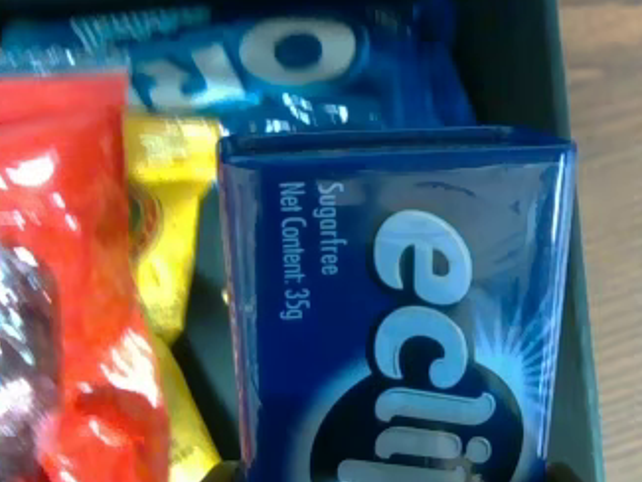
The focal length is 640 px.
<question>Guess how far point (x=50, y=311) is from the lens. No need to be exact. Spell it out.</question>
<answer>Twelve centimetres.</answer>
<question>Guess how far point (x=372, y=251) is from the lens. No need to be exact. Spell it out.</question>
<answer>Seven centimetres.</answer>
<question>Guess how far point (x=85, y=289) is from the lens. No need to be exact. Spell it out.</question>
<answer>Twelve centimetres.</answer>
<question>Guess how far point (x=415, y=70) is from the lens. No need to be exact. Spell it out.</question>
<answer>Sixteen centimetres.</answer>
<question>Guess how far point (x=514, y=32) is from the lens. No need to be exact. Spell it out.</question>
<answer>Fourteen centimetres.</answer>
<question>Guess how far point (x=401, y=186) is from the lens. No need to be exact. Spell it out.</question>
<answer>Seven centimetres.</answer>
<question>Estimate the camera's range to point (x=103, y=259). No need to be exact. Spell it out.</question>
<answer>Twelve centimetres.</answer>
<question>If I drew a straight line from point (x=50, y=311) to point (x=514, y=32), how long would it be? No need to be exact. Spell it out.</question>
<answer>Eleven centimetres.</answer>
